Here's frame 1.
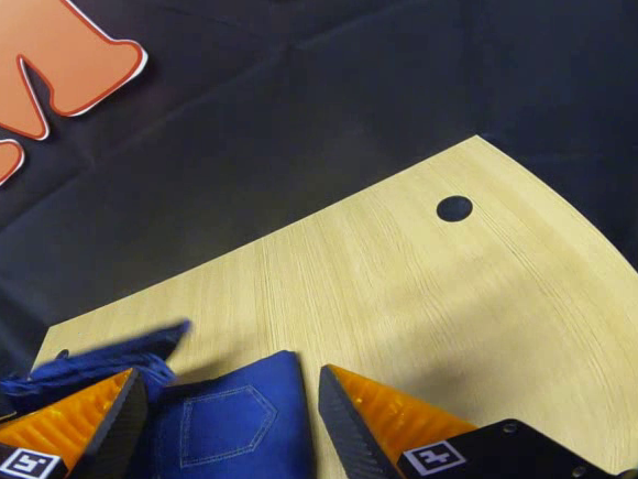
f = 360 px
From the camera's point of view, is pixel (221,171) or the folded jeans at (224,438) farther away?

pixel (221,171)

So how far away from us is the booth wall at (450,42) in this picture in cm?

40.3

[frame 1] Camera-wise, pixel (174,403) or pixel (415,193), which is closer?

pixel (174,403)

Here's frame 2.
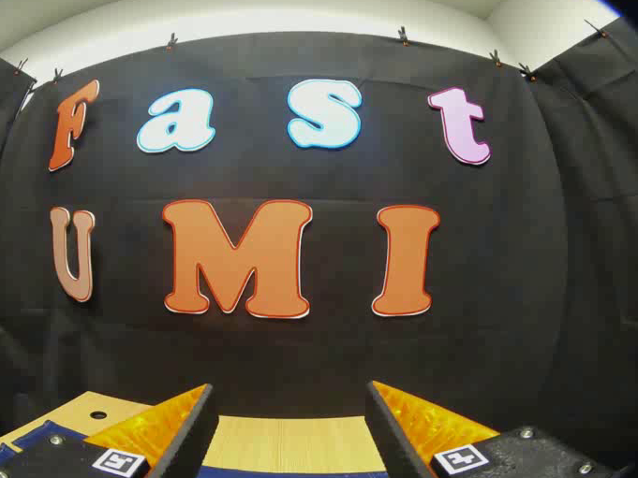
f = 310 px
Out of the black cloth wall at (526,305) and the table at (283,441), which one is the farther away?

black cloth wall

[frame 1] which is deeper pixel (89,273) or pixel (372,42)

pixel (89,273)

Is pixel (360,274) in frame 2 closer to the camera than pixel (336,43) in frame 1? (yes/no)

no

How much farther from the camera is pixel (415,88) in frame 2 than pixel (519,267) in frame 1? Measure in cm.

33.9

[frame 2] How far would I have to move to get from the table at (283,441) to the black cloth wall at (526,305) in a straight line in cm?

80.3

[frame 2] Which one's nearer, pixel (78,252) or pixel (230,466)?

pixel (230,466)

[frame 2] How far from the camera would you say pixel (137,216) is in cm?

61.4

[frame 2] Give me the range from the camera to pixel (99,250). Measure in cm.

60.2

